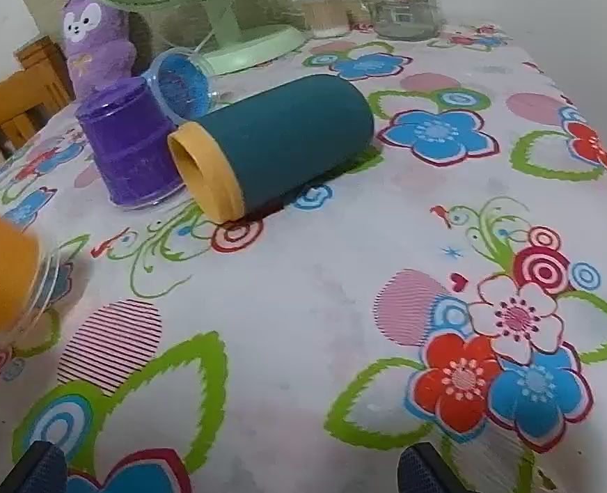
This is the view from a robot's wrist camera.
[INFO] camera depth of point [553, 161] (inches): 9.2
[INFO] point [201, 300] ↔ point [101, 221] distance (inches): 5.5
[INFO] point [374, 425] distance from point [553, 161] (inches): 7.9
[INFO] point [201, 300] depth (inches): 7.9
